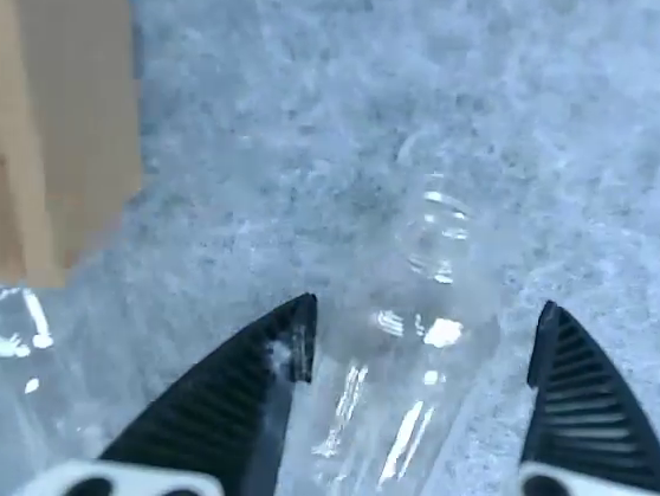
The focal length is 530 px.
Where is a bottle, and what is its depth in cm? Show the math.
Pixel: (415, 330)
Opposite edges: (334, 315), (472, 385)
Span in the image = √((472 - 334)² + (385 - 315)²) = 155 px
Actual span ≈ 4.7 cm
Distance from the camera = focal length · actual span / span in the image = 530 · 4.7 / 155 = 16.1 cm
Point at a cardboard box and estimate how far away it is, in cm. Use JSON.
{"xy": [56, 163], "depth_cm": 8.8}
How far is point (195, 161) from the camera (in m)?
0.128
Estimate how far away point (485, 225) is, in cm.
13.1
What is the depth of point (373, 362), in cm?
15.6
